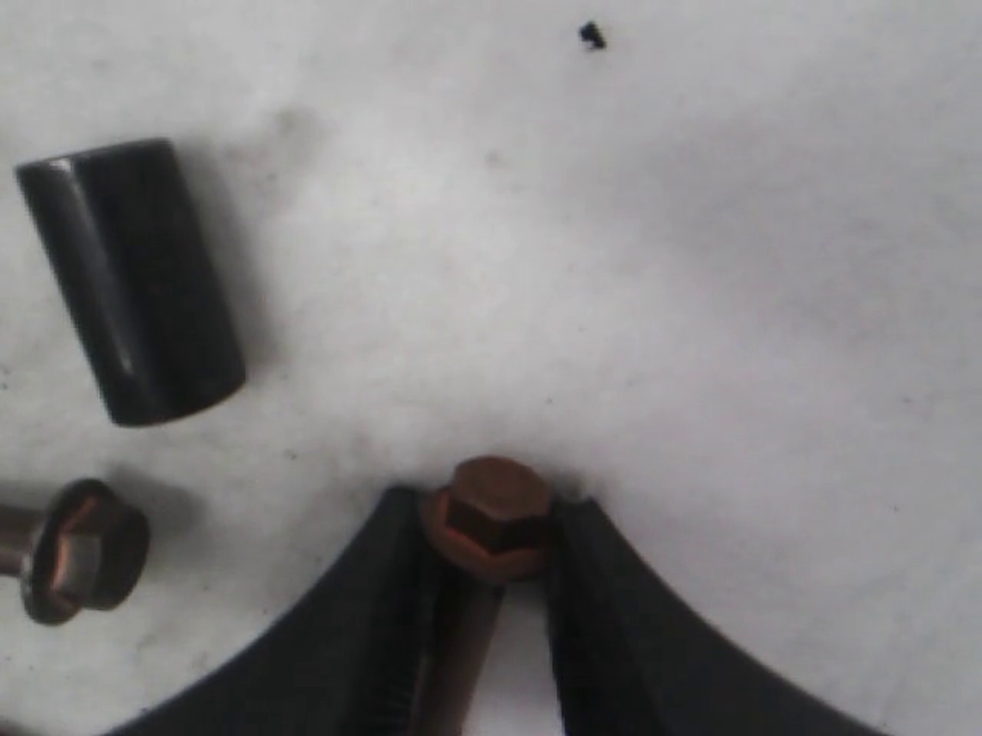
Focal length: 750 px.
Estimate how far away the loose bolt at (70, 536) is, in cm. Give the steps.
True span: about 1.8 cm
Endpoints: (58, 494), (92, 609)
Apparent span = sqrt((92 - 58)^2 + (609 - 494)^2) = 120 px
Depth = focal length * true span / apparent span = 750 * 1.8 / 120 = 11.2 cm
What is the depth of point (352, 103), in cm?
9.8
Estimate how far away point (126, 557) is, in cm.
11.5
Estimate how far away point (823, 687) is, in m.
0.135
